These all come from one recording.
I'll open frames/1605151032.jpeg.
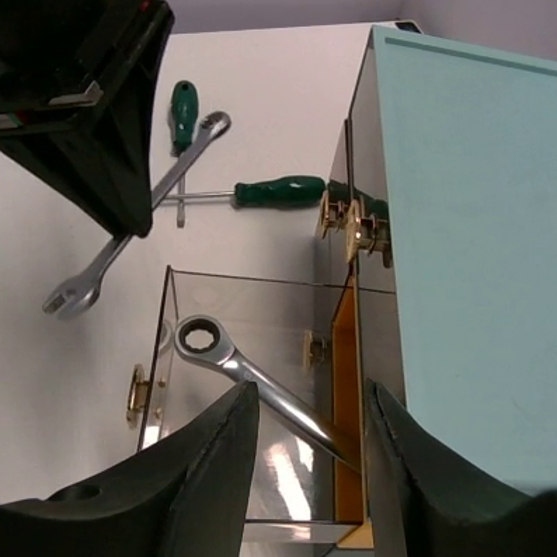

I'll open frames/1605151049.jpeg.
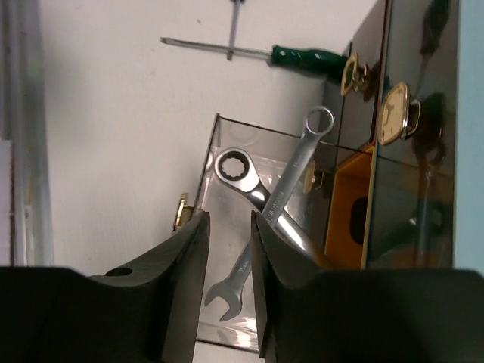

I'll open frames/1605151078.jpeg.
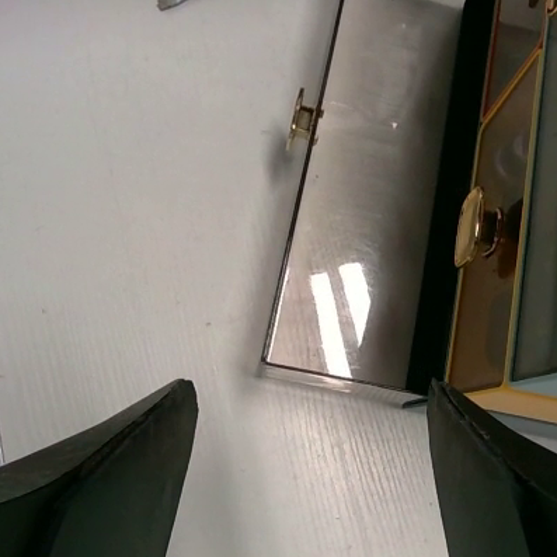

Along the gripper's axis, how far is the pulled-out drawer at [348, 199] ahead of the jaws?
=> Approximately 240 millimeters.
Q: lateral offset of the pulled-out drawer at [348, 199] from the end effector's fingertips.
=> About 15 millimeters right.
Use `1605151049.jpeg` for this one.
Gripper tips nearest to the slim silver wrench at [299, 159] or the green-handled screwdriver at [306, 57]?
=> The slim silver wrench is nearer.
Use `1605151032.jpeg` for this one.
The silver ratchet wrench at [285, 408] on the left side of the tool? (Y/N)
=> Y
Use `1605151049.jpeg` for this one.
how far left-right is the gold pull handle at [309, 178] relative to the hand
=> Approximately 81 millimeters right.
